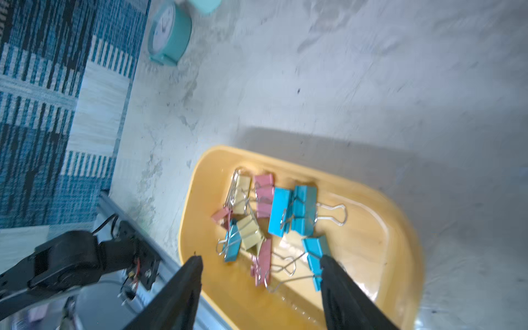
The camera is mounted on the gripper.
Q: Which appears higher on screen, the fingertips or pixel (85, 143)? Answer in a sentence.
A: Pixel (85, 143) is higher in the shot.
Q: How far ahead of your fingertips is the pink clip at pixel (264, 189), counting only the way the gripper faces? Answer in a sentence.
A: Along where the gripper points, the separation between its tips and the pink clip at pixel (264, 189) is 14.1 cm.
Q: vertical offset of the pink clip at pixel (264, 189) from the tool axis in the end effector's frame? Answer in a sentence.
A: The gripper's vertical error to the pink clip at pixel (264, 189), expressed in its own frame, is 4.9 cm down.
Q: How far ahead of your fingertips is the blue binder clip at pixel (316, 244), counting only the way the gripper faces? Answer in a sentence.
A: Along where the gripper points, the separation between its tips and the blue binder clip at pixel (316, 244) is 7.7 cm.
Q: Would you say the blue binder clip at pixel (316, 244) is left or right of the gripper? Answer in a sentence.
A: Compared with the jaws, the blue binder clip at pixel (316, 244) is off to the right.
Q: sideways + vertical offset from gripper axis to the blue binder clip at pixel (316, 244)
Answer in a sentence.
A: To line the gripper up with the blue binder clip at pixel (316, 244) in its own frame, it should move 5.7 cm right and 7.0 cm down.
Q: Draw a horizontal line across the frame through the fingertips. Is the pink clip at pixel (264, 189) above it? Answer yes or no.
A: Yes.
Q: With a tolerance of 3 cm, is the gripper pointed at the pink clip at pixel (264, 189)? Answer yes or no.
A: no
